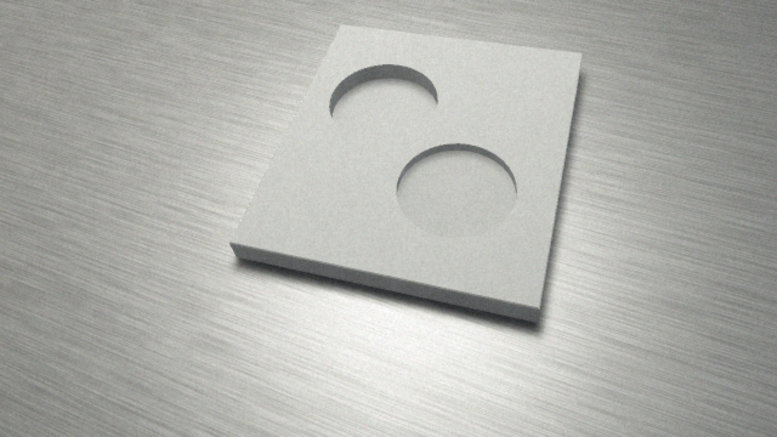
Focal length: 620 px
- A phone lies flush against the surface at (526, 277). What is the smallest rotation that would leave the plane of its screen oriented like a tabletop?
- 0 degrees.
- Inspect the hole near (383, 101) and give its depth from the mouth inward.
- 1 centimetre.
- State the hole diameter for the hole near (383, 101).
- 5 centimetres.
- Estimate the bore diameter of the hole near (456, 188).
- 5 centimetres.
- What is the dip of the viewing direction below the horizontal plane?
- 54 degrees.
